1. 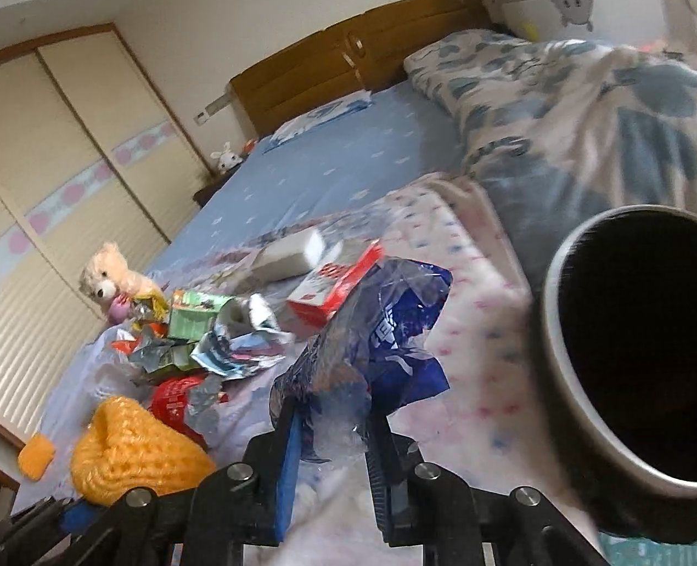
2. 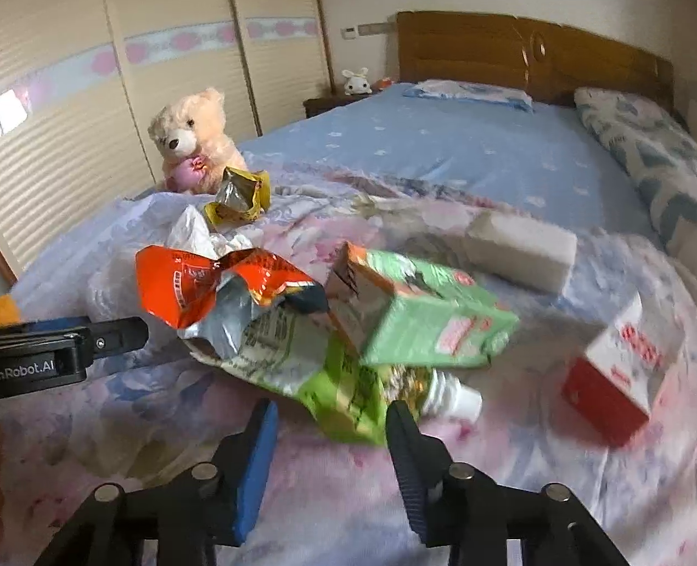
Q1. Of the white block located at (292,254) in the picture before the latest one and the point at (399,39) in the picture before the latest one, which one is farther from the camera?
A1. I'd go with the point at (399,39) in the picture before the latest one.

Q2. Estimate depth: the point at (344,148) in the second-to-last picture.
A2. Its depth is about 1.10 metres.

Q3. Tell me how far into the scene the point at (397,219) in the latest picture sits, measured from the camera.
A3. About 0.30 metres.

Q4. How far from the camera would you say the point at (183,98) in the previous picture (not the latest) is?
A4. Estimated at 2.12 metres.

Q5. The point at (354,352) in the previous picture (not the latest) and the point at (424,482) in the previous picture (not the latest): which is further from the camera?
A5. the point at (354,352) in the previous picture (not the latest)

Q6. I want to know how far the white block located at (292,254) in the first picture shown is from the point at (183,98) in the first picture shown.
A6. Best guess: 2.57 metres.

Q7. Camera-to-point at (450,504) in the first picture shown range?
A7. Maybe 0.06 metres.

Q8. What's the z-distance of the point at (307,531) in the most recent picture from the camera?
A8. Estimated at 0.11 metres.

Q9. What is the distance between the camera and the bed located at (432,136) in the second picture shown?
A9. 0.87 metres or so.

